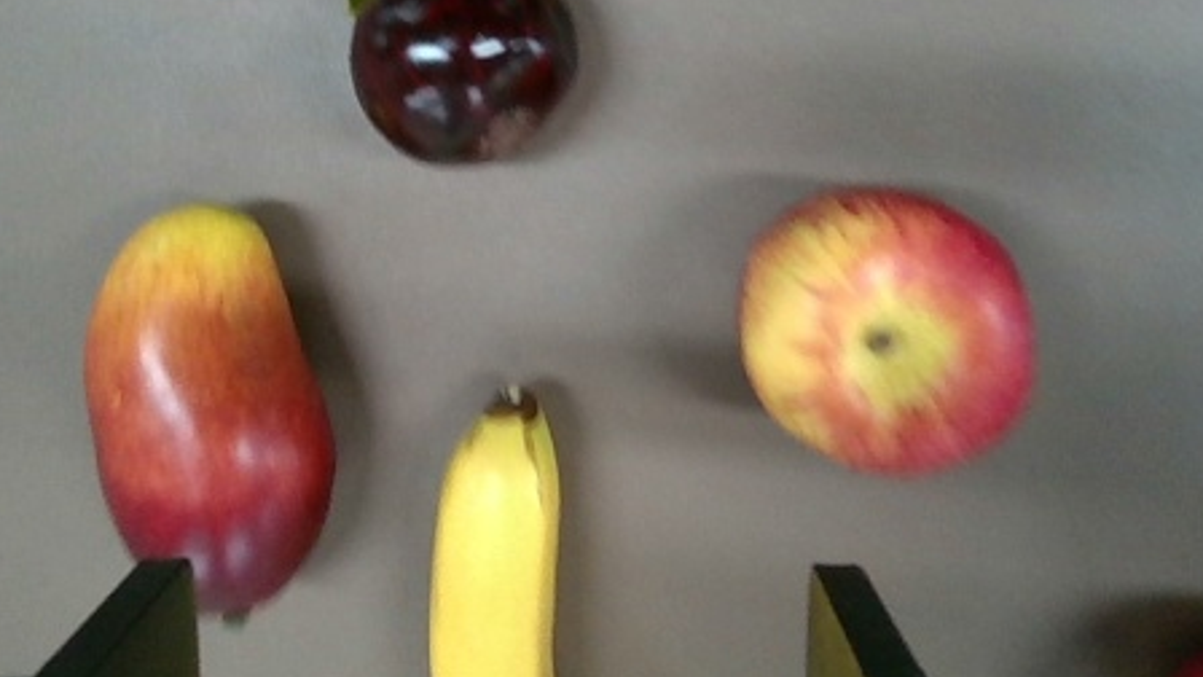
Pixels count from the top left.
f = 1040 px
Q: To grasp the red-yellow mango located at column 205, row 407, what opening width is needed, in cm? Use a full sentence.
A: The breadth of the red-yellow mango located at column 205, row 407 is about 6.3 cm.
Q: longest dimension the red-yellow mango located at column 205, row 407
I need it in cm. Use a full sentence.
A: Lengthwise, the red-yellow mango located at column 205, row 407 comes in at around 11.3 cm.
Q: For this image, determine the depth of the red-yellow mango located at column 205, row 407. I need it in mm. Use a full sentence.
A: In camera coordinates, the red-yellow mango located at column 205, row 407 has a depth of 281 mm.
